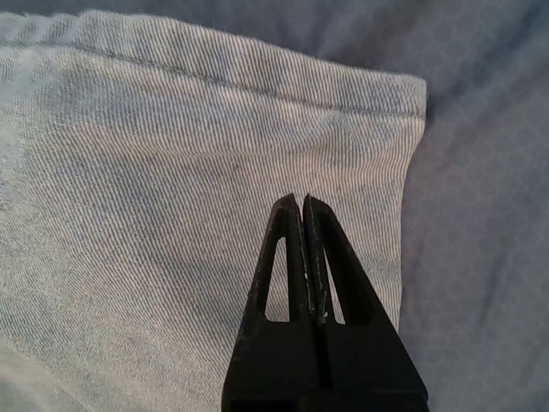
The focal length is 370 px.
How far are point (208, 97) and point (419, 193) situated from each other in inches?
3.66

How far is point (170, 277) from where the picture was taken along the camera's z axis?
12.4cm

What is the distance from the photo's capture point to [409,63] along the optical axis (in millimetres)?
140

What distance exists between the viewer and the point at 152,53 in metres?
0.117

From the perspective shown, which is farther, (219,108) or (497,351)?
(497,351)

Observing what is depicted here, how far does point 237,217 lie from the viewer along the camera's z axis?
0.424 feet

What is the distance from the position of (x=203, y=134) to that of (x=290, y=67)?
0.036m

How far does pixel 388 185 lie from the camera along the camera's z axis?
0.139 m

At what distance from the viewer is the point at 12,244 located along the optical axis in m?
0.122

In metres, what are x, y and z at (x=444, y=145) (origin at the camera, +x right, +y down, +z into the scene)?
(0.066, -0.024, 0.145)

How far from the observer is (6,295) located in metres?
0.129

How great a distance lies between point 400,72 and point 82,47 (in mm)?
112

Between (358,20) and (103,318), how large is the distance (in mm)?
142

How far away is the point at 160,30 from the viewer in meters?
0.116

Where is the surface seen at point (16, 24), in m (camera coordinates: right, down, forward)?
(-0.090, -0.063, 0.128)

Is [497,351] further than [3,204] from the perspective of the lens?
Yes
